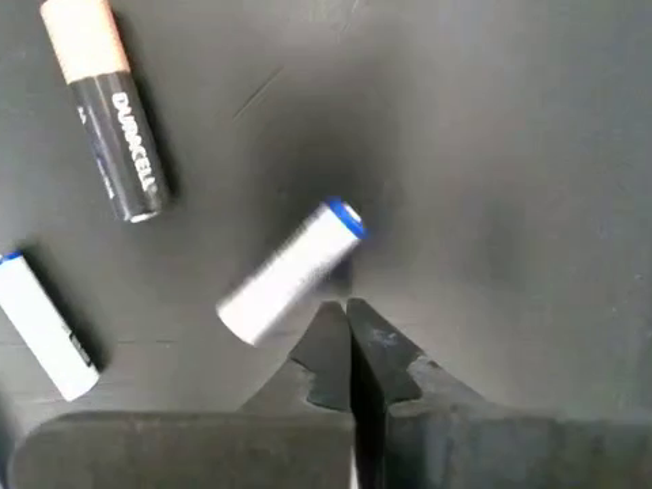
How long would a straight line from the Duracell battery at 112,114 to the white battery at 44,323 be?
5.8 cm

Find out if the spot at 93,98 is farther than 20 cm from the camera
no

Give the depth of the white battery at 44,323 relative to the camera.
11.0 cm

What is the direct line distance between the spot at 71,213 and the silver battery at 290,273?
6.0 cm

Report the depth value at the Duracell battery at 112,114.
9.6 cm

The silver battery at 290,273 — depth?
11.5 cm

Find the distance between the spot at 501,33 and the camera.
10.5 cm

